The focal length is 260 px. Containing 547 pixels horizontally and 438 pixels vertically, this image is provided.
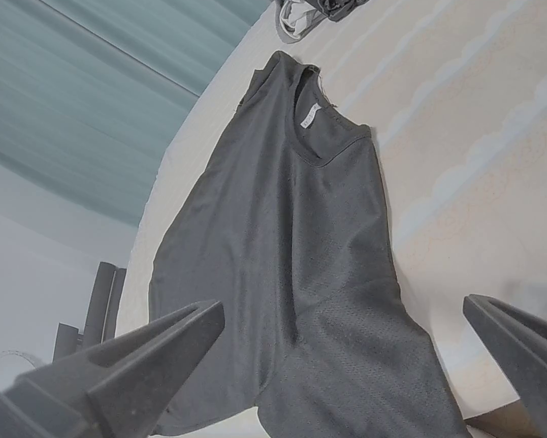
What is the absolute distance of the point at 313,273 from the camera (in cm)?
19.5

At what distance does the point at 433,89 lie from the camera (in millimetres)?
156

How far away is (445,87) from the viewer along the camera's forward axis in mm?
147

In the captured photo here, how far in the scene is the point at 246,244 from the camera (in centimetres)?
30.7

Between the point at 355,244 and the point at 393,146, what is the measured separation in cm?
8.0

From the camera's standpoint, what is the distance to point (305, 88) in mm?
310

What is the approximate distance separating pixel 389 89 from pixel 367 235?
0.133m

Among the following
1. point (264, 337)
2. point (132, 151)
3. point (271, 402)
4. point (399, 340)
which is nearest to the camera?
point (399, 340)

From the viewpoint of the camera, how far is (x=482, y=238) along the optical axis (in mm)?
108

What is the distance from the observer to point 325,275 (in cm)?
18.2

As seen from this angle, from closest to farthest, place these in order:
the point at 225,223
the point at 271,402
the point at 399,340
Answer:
1. the point at 399,340
2. the point at 271,402
3. the point at 225,223

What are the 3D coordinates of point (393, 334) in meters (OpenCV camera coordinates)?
(0.062, 0.065, 0.129)

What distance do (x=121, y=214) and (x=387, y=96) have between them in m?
2.944

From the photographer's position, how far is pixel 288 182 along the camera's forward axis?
280 mm

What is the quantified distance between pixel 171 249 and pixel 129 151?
1857 millimetres

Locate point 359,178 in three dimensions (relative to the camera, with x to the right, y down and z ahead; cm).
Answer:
(6.5, -3.0, 19.1)

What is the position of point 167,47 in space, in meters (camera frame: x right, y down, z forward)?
(-0.727, -1.033, 1.439)

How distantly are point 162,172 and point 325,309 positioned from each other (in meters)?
1.436

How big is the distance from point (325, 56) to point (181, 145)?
1016 mm

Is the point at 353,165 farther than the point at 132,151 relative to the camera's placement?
No

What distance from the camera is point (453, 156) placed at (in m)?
0.132

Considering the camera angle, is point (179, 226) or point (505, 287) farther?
point (179, 226)

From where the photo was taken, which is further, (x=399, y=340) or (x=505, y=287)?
(x=399, y=340)
